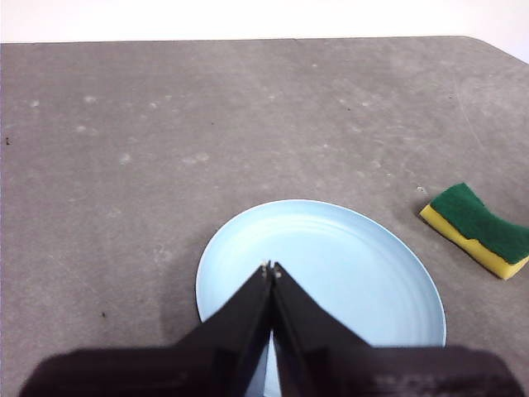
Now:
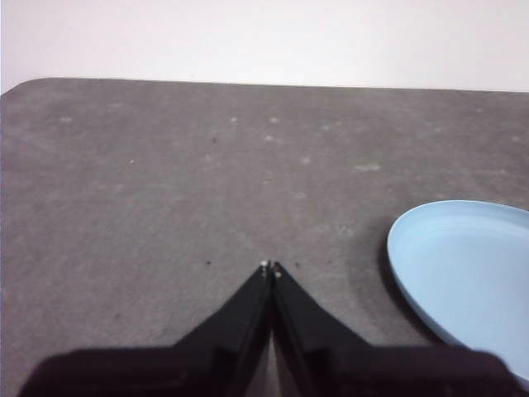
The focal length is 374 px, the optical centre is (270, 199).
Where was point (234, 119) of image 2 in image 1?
[36, 103]
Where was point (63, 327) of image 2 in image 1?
out of view
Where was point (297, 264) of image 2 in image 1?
[103, 313]
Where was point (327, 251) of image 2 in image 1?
[141, 287]
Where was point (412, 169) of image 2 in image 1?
[242, 154]
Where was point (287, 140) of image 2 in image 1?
[104, 129]
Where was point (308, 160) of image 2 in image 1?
[129, 157]
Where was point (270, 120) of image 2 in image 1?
[85, 100]
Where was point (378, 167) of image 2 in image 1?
[207, 157]
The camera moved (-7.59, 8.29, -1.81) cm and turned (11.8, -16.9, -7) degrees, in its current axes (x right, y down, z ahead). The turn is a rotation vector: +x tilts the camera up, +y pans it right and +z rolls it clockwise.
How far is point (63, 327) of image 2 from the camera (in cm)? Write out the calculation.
In image 1: out of view, so can't triangulate
Estimated depth: about 24.4 cm
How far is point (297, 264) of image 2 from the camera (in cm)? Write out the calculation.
In image 1: (103, 313)
Lens distortion: small
Corrected for the turn = (103, 313) rotated by (-11.8, 16.9, 7) degrees = (198, 374)
Disparity in y = 374 - 264 = 110 px
Pixels from centre = 374 - 199 = 175 px
Depth = (focal length * move down - pixels from centre * move ahead) / disparity = (374 * 8.29 - 175 * (-1.81)) / 110 = (3100.46 - (-316.75)) / 110 = 3417.21 / 110 = 31.1 cm
